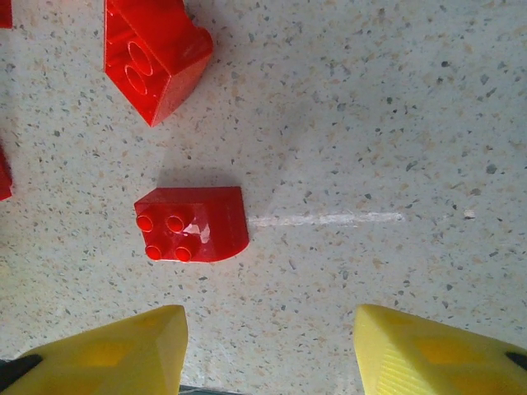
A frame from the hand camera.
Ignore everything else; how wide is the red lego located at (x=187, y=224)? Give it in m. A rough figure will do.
0.03 metres.
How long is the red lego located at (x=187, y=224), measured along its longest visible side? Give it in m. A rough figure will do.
0.05 metres.
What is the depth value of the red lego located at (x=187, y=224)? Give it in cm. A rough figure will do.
14 centimetres.
